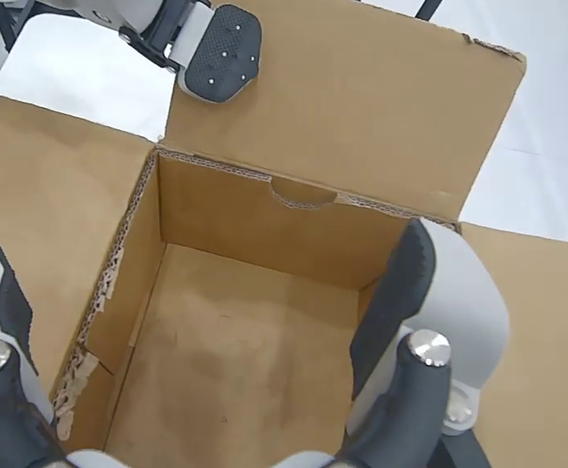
| farther object (the point at (12, 426) | the point at (451, 106)) | the point at (451, 106) |
| farther object (the point at (459, 279) | the point at (466, 120)) | the point at (466, 120) |
| farther object (the point at (279, 438) | the point at (567, 280)) | the point at (279, 438) |
| distance from camera to the point at (441, 129) | 28.4 cm |
